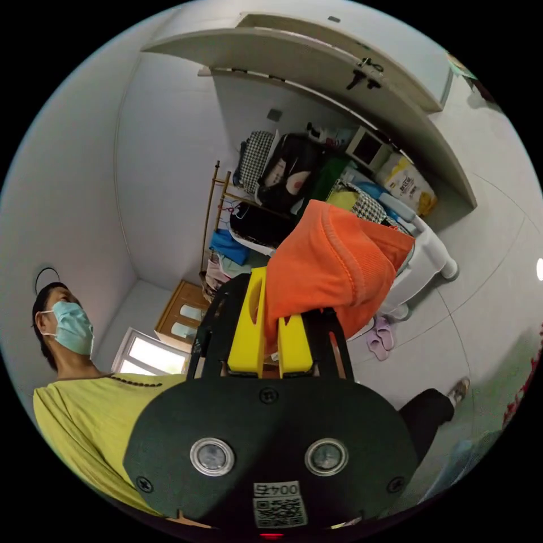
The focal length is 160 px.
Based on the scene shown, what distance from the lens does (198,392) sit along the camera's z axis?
4.3cm

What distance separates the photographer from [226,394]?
0.143 ft

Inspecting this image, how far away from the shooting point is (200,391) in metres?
0.043

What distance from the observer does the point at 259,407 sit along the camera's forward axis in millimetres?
41

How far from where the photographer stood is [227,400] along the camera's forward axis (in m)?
0.042

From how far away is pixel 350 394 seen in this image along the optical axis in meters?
0.043

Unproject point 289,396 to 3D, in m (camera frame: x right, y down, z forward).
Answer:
(0.006, 0.042, 0.044)

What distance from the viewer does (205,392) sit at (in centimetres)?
4.3

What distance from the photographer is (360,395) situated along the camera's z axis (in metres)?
0.042

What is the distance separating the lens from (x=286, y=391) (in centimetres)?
4.6
